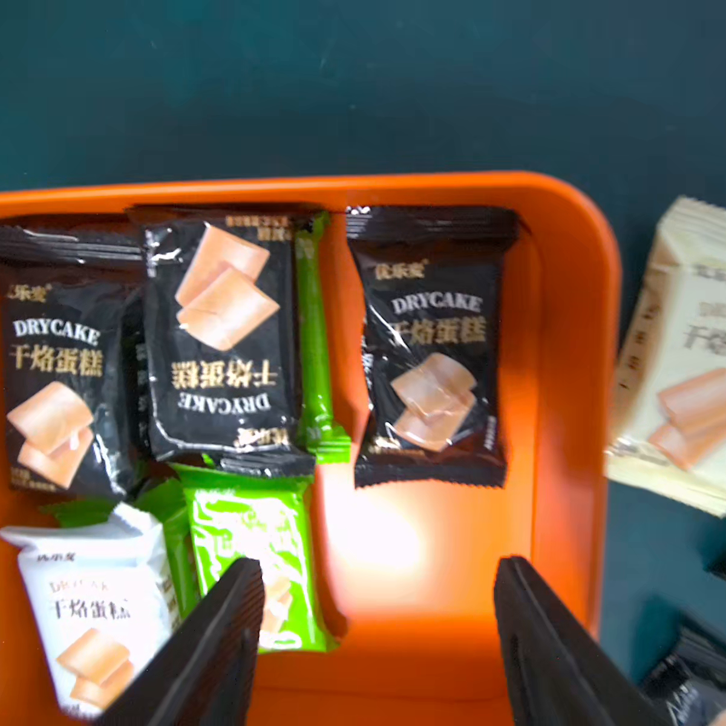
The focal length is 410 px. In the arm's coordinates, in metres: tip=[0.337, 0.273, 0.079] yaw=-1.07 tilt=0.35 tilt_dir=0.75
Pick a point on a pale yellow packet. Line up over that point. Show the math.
Pale yellow packet: at (713, 359)
Where the gripper would land: (390, 473)
Error right in the image ≈ 0.103 m
Error up in the image ≈ 0.045 m
Image right, in the arm's axes = (cos(yaw), sin(yaw)) = (cos(-1.07), sin(-1.07)) = (0.480, -0.877)
Image up, in the arm's axes = (-sin(yaw), cos(yaw)) = (0.877, 0.480)
Move = error right × image right + error up × image up = 0.103 × (0.480, -0.877) + 0.045 × (0.877, 0.480) = (0.089, -0.069) m
Target = tip + move = (0.337, 0.273) + (0.089, -0.069) = (0.426, 0.204) m
Length of the move = √(0.089² + (-0.069)²) = 0.113 m
Lined up to begin with (within 0.02 m)? 0.113 ≥ 0.02, so no
